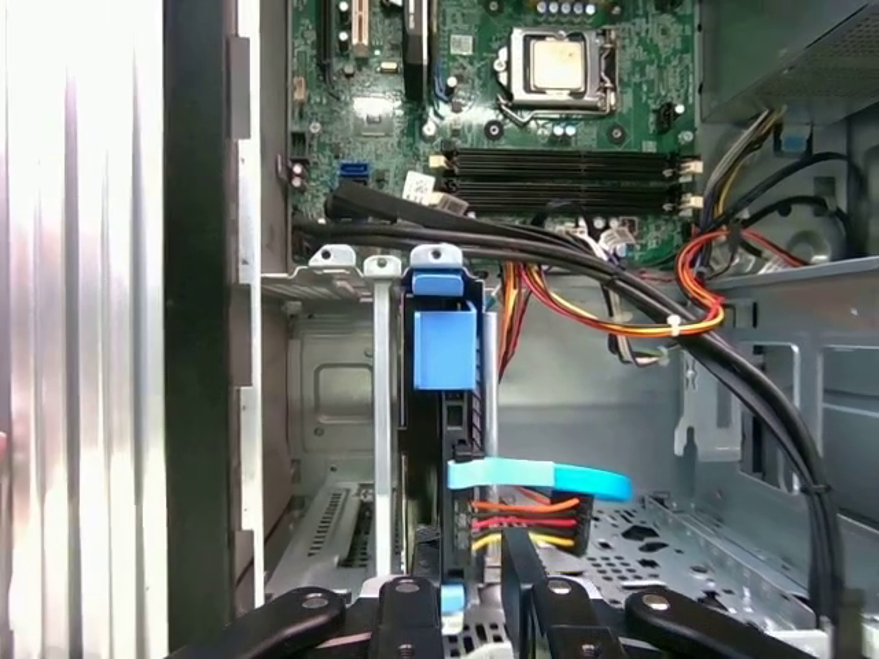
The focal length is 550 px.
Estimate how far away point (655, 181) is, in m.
0.325
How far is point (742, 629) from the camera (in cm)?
9.6
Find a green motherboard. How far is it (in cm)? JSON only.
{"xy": [352, 109], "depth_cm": 31.8}
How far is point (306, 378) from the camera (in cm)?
33.0
